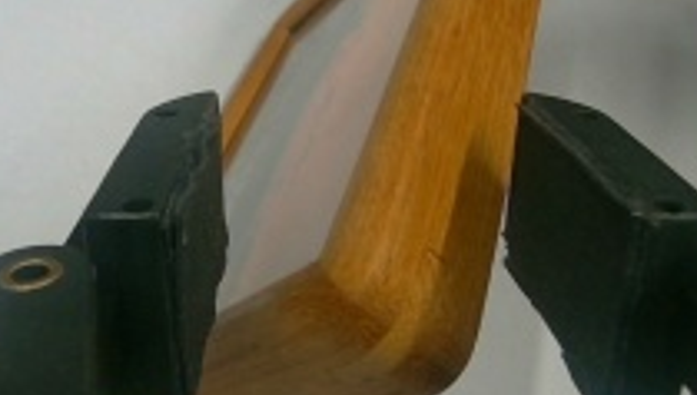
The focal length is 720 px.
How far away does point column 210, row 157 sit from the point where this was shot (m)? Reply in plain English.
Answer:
Measured from the camera, point column 210, row 157 is 0.093 meters away.
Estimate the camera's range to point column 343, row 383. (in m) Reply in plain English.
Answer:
Point column 343, row 383 has a depth from the camera of 0.098 meters.
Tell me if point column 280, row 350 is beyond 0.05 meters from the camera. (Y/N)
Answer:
Y
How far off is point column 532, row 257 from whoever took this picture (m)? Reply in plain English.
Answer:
From the look of it, point column 532, row 257 is 0.099 meters from the camera.
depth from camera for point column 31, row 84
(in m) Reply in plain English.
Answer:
The distance between the camera and point column 31, row 84 comes out to 0.236 meters.
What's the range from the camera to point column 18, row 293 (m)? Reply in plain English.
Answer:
The image puts point column 18, row 293 at a depth of 0.070 meters.
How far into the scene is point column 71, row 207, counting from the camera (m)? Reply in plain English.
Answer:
Relative to the camera, point column 71, row 207 sits at a depth of 0.213 meters.
